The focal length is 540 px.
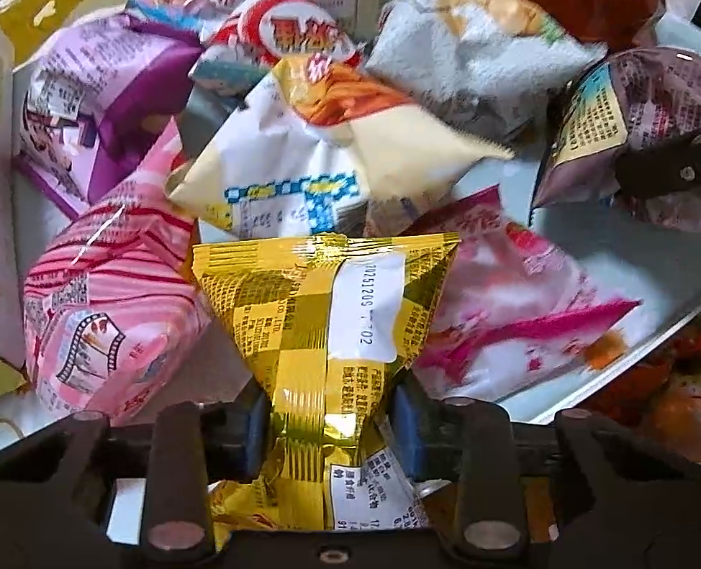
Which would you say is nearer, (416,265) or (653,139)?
(416,265)

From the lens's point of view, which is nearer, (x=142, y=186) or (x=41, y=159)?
(x=142, y=186)

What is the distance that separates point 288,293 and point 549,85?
0.516ft

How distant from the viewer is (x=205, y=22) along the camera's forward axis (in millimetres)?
220

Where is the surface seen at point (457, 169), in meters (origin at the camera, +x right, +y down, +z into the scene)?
(0.036, -0.038, 0.176)

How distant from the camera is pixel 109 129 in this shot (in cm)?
21.5

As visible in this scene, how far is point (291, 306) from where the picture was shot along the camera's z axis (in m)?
0.136

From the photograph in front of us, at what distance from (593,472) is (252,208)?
0.136 m

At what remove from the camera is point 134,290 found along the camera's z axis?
0.171 m

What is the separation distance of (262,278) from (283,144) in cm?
5.9

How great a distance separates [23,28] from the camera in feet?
2.179

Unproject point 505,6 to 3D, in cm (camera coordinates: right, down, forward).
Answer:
(7.2, -12.6, 21.5)

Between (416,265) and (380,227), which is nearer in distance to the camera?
(416,265)

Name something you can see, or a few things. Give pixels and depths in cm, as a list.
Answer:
- light blue table [668, 278]: 21.7 cm
- gold foil bag [323, 306]: 13.5 cm
- purple bag [93, 98]: 20.5 cm

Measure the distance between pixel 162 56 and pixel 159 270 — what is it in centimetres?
9.8

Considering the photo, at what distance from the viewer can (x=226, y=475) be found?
0.102m

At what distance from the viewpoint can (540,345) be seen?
184 mm

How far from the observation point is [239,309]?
139 millimetres
